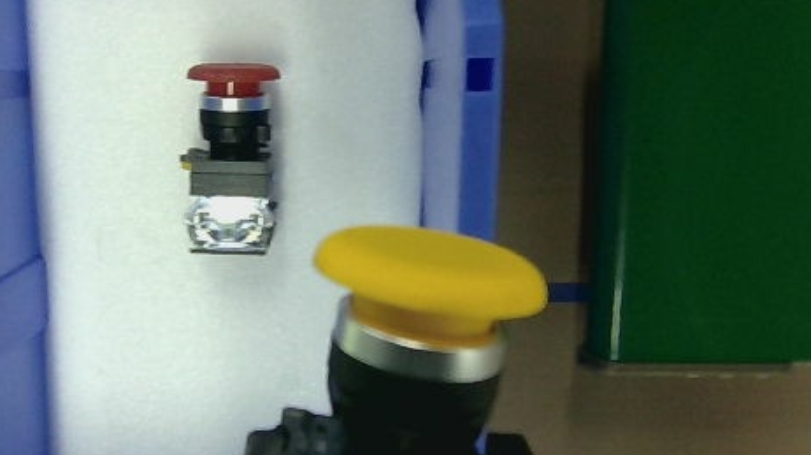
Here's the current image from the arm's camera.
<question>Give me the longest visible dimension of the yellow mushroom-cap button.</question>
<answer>3.9 cm</answer>
